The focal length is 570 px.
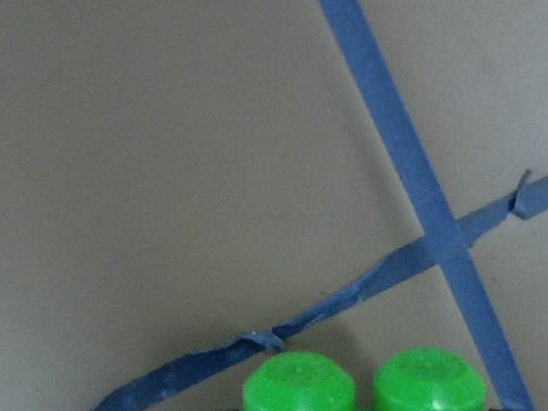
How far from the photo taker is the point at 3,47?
15.8 cm

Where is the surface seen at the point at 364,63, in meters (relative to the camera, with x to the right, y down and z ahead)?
(0.026, -0.040, 0.162)

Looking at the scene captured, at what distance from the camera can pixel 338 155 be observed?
16.7 cm

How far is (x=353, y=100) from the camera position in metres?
0.164

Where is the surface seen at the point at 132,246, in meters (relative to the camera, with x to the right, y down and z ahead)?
(-0.041, 0.012, 0.169)

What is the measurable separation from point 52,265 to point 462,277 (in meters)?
0.123

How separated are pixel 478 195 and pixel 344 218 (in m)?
0.042

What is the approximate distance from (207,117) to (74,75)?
1.43 inches

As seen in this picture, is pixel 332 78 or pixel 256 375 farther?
pixel 332 78

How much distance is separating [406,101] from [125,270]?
9.5 centimetres

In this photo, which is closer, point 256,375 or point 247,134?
point 256,375

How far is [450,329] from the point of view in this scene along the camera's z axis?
17.8 centimetres

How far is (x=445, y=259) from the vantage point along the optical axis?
0.570 feet

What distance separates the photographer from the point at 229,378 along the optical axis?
177 mm

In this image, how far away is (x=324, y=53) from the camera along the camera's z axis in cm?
16.1

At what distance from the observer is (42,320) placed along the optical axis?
17.2 centimetres

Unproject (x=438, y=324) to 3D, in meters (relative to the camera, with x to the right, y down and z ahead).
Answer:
(0.052, 0.038, 0.178)

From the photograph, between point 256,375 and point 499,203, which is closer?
point 256,375

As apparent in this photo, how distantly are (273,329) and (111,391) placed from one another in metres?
0.053

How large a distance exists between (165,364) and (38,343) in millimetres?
37

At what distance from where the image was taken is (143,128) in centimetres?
16.3
